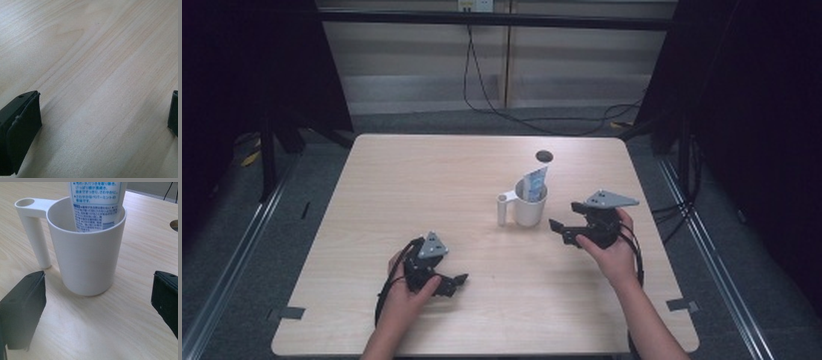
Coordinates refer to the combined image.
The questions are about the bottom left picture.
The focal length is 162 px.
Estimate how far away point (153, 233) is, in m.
0.289
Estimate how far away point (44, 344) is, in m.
0.166
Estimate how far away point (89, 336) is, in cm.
16.9
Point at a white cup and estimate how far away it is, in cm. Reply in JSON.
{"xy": [85, 252], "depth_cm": 14.4}
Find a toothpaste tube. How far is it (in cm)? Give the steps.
Pixel: (96, 204)
Opposite edges: (72, 207), (119, 207)
Size in the image = 119 - 72 = 47 px
Real size ~ 4.1 cm
Distance = focal length * real size / size in the image = 162 * 4.1 / 47 = 14.1 cm
